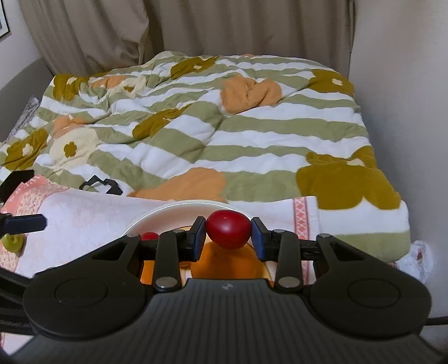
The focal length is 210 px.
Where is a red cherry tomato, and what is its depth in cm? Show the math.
Pixel: (227, 228)
Edge pixels: (228, 210), (228, 249)
Span in pixels = 249 - 210 = 39 px
Physical span: about 2.6 cm
Distance = focal length * physical span / span in pixels = 210 * 2.6 / 39 = 14.0 cm
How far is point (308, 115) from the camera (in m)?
0.603
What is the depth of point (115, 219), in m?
0.262
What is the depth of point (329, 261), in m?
0.067
